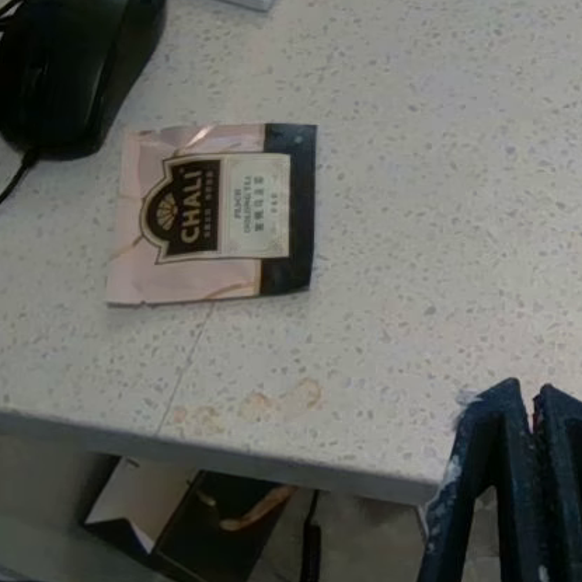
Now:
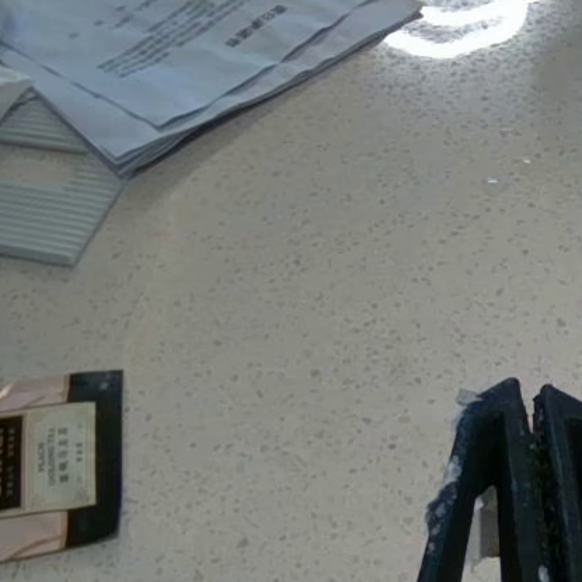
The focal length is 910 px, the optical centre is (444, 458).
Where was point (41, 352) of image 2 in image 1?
[234, 98]
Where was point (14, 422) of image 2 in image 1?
[212, 166]
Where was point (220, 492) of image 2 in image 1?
[410, 259]
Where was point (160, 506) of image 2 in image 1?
[350, 266]
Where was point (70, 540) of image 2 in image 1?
[263, 288]
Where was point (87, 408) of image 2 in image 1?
[282, 160]
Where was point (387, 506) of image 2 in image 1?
[575, 294]
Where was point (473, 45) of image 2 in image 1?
out of view
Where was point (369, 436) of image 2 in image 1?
[561, 221]
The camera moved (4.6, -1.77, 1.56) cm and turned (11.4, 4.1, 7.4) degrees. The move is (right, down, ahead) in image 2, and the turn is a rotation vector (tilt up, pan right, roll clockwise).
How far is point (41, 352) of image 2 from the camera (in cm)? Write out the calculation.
In image 1: (234, 98)
Lens distortion: small
With the camera's turn undone = (234, 98) rotated by (-11.4, -4.1, -7.4) degrees = (145, 322)
Shift in x = 145 - 41 = 104 px
Pixels from centre = 145 - 444 = -299 px
Depth = (focal length · move right - pixels from centre · move ahead) / shift = (910 · 4.6 - (-299) · 1.56) / 104 = (4186 - (-466.44)) / 104 = 4652.44 / 104 = 44.7 cm
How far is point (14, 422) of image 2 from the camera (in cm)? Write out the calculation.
In image 1: (212, 166)
Lens distortion: small
With the camera's turn undone = (212, 166) rotated by (-11.4, -4.1, -7.4) degrees = (128, 387)
Shift in x = 128 - 14 = 114 px
Pixels from centre = 128 - 444 = -316 px
Depth = (focal length · move right - pixels from centre · move ahead) / shift = (910 · 4.6 - (-316) · 1.56) / 114 = (4186 - (-492.96)) / 114 = 4678.96 / 114 = 41.0 cm
